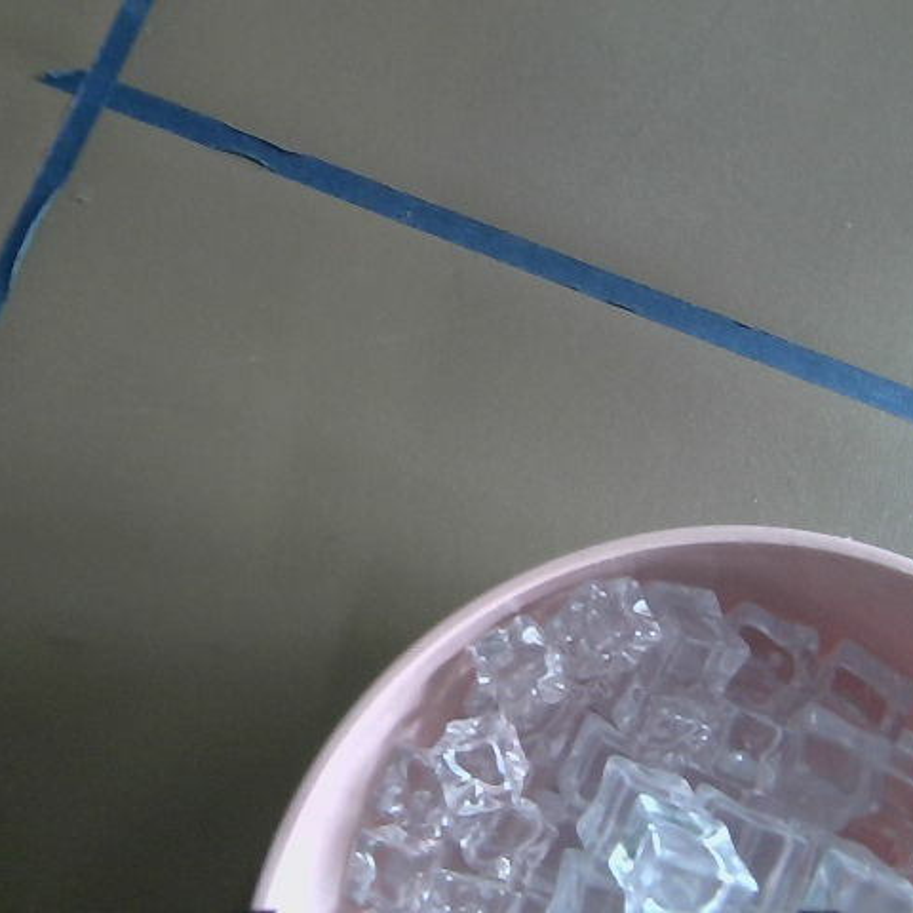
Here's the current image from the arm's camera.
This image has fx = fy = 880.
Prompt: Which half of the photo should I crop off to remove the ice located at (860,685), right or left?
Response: Right

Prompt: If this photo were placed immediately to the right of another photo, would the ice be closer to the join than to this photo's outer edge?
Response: No

